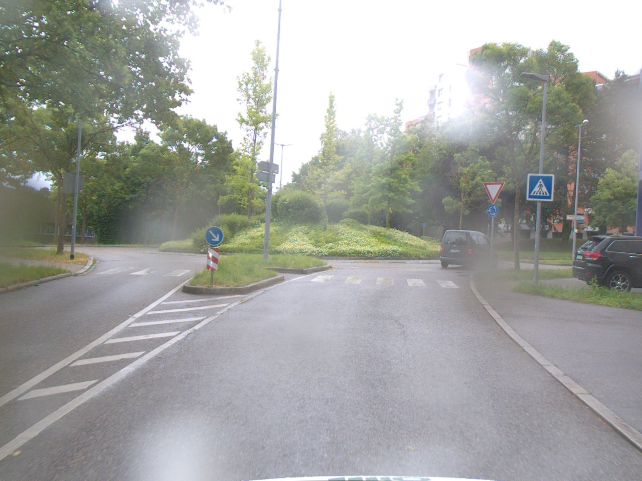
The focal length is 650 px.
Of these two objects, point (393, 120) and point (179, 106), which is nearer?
point (179, 106)

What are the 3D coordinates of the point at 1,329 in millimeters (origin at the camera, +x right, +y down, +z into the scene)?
(-4896, 1299, 10125)

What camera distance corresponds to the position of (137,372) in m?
7.41

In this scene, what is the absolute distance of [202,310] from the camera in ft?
42.0

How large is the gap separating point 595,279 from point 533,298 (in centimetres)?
286

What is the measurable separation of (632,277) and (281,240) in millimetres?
22147

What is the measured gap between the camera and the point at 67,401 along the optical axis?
19.7 ft

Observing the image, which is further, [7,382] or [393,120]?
[393,120]

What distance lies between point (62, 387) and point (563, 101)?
73.1 feet

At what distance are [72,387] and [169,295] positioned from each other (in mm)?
8465

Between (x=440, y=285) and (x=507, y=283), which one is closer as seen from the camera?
(x=440, y=285)

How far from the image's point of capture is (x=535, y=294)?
59.7 ft

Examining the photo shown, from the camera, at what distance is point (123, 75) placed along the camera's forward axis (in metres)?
13.0

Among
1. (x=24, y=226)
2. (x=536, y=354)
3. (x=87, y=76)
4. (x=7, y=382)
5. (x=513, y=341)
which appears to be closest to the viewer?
(x=7, y=382)

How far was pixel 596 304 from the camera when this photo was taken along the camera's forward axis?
16.4 metres

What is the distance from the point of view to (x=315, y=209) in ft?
135

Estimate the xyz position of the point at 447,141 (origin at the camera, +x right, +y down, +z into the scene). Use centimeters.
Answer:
(510, -383, 2603)

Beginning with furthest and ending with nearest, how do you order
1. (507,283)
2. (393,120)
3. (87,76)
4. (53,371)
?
(393,120) → (507,283) → (87,76) → (53,371)

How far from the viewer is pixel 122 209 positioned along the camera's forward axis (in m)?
63.3

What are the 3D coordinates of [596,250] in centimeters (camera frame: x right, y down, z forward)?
(784, 28, 1816)

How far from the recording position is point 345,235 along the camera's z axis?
38.6 metres

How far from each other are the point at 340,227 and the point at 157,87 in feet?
84.7

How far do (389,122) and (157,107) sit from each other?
29260mm
